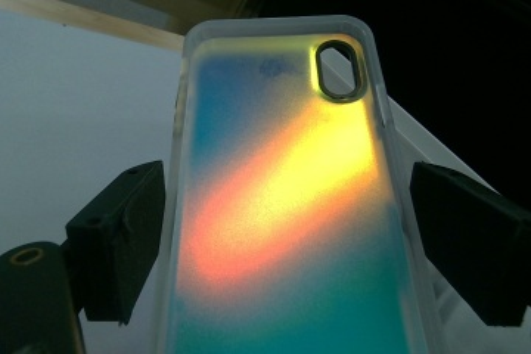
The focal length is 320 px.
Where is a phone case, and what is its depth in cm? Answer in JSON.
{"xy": [289, 276], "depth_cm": 7.9}
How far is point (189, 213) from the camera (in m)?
0.087
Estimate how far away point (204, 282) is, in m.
0.079
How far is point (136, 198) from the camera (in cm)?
7.7
